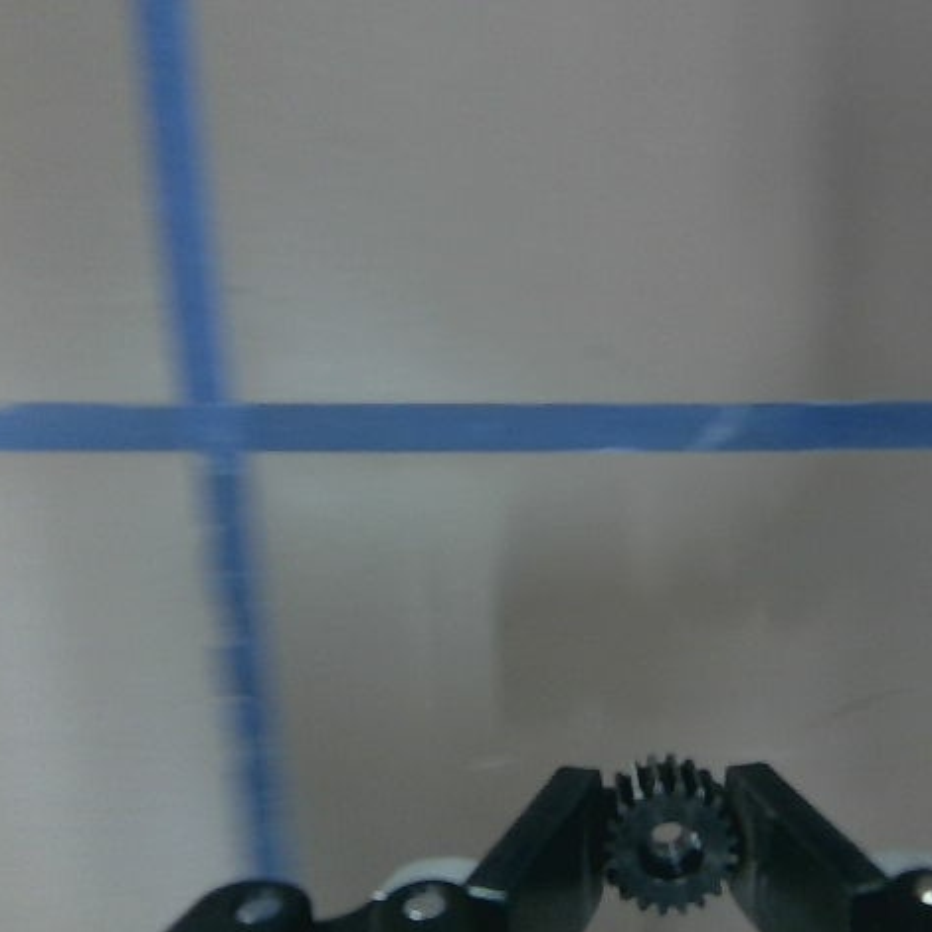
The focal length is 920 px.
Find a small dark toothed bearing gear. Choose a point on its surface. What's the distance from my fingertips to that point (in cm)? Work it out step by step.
Where the fingertips would meet: pixel (660, 807), depth ≈ 16.0 cm
Small dark toothed bearing gear: pixel (673, 839), depth ≈ 13.3 cm
Forward = object depth - fingertip depth = 13.3 - 16.0 = -2.7 cm
Right of the fingertips ≈ 0.0 cm
Down from the fingertips ≈ -0.5 cm
Distance = √(forward² + right² + down²) = √((-2.7)² + 0.0² + (-0.5)²) = 2.7 cm
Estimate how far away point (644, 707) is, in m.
0.197
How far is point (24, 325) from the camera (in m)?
0.180
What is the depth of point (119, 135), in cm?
17.5
